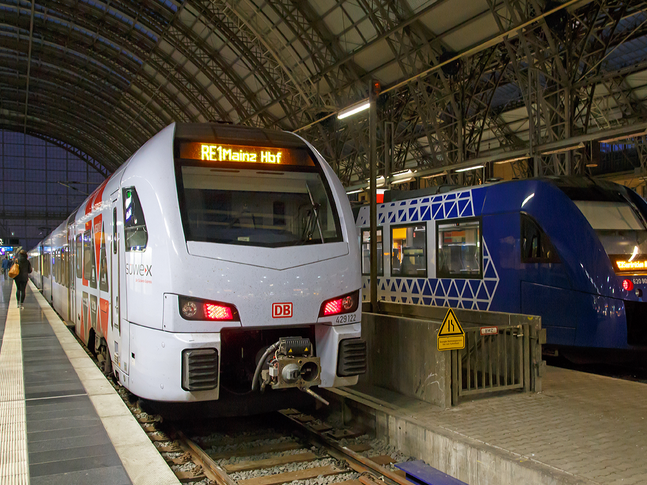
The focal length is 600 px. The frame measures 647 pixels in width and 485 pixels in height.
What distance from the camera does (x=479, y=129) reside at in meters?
23.8

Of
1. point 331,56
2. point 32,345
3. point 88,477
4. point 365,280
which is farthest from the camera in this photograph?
point 331,56

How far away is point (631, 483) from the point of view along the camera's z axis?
423 centimetres

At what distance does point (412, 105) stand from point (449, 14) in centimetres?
652

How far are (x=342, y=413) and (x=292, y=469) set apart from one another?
1559 millimetres

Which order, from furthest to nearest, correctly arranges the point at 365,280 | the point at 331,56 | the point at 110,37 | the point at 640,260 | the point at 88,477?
the point at 110,37
the point at 331,56
the point at 365,280
the point at 640,260
the point at 88,477

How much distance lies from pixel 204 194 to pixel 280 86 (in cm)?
2301

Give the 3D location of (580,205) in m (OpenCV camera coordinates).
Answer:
(4.13, -0.59, 9.56)

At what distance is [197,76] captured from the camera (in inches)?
1307

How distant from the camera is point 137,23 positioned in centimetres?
3106

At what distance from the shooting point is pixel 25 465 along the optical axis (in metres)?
4.70

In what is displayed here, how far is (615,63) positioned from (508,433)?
2667 centimetres

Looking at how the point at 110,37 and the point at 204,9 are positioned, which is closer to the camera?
the point at 204,9

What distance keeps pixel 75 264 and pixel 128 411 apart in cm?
602

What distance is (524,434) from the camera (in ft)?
17.7

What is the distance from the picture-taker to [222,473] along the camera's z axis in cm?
519

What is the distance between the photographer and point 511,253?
10.3 meters

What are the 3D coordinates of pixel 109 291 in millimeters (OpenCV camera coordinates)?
(-2583, 599, 7291)

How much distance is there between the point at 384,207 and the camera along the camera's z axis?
1418 cm

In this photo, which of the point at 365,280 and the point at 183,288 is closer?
the point at 183,288

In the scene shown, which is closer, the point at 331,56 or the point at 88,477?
the point at 88,477

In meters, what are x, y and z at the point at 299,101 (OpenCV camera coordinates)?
(-1.04, -6.04, 25.76)

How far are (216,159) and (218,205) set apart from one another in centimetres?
54
